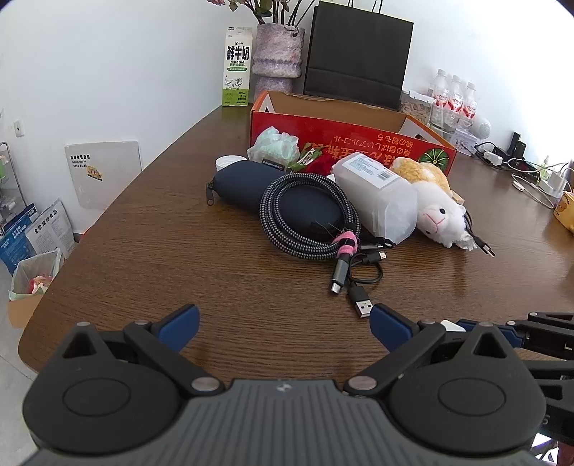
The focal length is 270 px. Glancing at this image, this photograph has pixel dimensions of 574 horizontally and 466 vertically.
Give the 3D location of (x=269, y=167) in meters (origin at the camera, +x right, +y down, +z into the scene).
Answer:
(-0.017, -0.080, 0.285)

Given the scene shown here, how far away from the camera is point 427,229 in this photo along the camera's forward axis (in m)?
0.24

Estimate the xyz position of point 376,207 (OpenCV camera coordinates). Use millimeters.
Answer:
(80, -28, 223)

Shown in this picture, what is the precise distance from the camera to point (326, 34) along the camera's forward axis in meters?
0.52

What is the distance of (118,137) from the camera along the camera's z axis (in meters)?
0.81

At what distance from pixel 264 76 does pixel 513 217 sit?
65.4 centimetres

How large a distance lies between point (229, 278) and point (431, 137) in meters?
0.45

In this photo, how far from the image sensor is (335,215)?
0.24 meters

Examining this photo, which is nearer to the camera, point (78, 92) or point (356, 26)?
point (356, 26)

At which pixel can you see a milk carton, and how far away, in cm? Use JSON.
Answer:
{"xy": [236, 68], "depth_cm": 59.3}

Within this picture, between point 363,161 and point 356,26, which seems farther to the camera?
point 356,26

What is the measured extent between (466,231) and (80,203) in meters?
1.42

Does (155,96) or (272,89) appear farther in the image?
(155,96)

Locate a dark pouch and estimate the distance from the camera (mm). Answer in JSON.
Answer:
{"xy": [244, 183], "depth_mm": 258}

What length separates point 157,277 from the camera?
19.4 cm

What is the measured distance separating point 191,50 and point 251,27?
0.642ft

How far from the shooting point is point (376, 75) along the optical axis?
56.6cm

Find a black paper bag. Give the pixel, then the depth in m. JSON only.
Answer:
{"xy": [359, 54], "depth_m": 0.541}

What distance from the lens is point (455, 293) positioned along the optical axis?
0.691ft

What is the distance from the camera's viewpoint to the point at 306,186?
26.0 centimetres

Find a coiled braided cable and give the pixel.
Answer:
(309,219)
